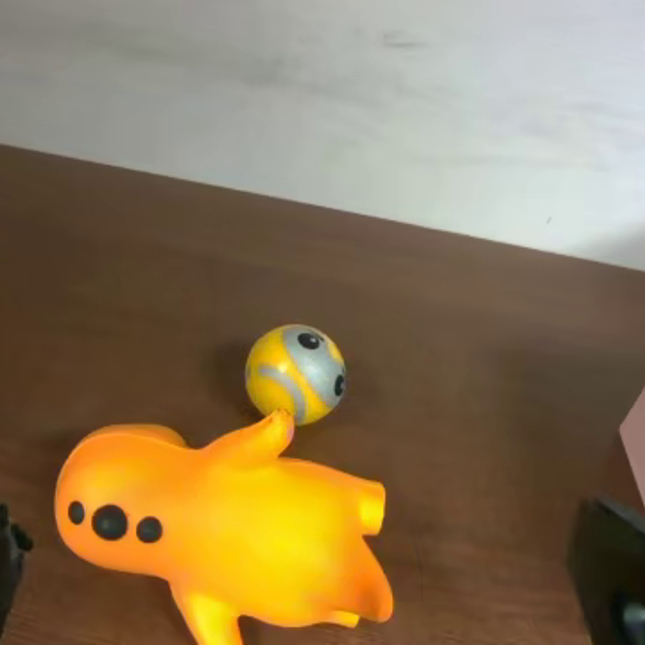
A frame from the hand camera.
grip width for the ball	5.4 cm
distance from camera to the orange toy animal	21.4 cm
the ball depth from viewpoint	30.6 cm
